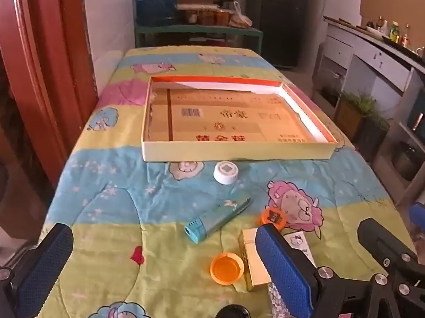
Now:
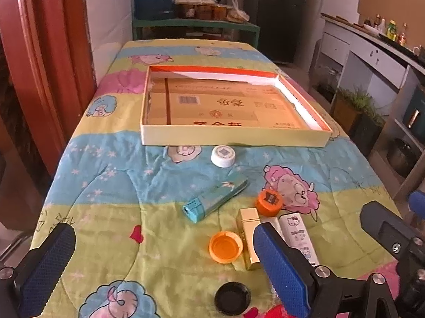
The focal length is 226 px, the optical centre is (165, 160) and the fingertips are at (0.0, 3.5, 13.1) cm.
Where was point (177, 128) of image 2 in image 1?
[179, 144]
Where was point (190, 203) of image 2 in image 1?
[191, 223]
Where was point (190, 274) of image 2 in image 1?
[191, 296]
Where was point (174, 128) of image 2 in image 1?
[176, 144]
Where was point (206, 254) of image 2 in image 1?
[207, 276]
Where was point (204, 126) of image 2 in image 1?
[206, 142]
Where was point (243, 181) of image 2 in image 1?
[246, 199]
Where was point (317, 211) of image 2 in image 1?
[321, 227]
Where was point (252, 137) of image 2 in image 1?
[256, 152]
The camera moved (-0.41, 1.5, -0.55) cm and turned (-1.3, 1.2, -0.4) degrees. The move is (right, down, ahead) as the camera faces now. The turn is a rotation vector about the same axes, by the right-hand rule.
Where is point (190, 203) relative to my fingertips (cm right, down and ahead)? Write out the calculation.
Same point in image 1: (191, 223)
Lens distortion: too large to triangulate
Estimated depth ≈ 22.8 cm
Right of the camera = (x − centre x) × depth ÷ focal length = (190 − 165) × 22.8 ÷ 226 = 2.5 cm
Down from the camera = (y − centre y) × depth ÷ focal length = (203 − 160) × 22.8 ÷ 226 = 4.3 cm
Offset = (right, down, depth) − fingertips = (2.5, 4.3, 22.8) − (0.0, 3.5, 13.1) = (2.5, 0.8, 9.7) cm
Is that point where the fingertips would close? no
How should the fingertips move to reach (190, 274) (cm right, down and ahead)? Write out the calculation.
Same point in image 1: (191, 296)
Lens distortion: too large to triangulate
Estimated depth ≈ 17.9 cm
Right of the camera ≈ 2.2 cm
Down from the camera ≈ 10.0 cm
Offset = (right, down, depth) − fingertips = (2.2, 10.0, 17.9) − (0.0, 3.5, 13.1) = (2.2, 6.5, 4.8) cm
Is that point where the fingertips would close? no
